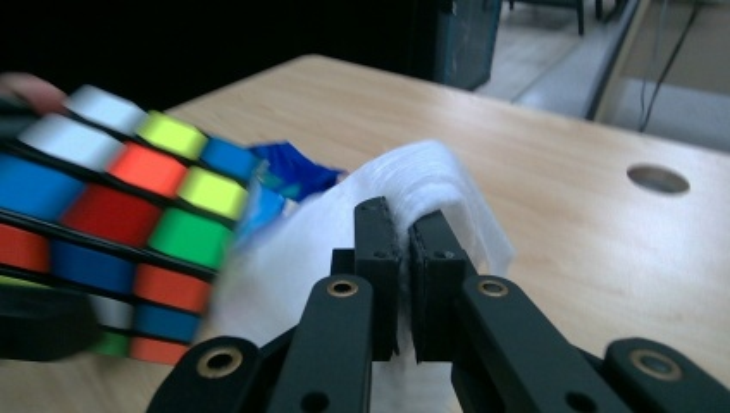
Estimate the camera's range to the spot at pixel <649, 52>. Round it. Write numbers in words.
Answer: forty-nine inches
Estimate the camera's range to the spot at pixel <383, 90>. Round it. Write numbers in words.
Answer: twenty-one inches
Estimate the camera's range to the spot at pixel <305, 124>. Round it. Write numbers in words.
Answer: nineteen inches
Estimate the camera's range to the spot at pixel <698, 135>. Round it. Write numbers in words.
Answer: fifty-two inches
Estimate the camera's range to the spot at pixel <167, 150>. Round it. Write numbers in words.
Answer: four inches
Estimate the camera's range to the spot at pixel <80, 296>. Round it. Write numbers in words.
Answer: four inches
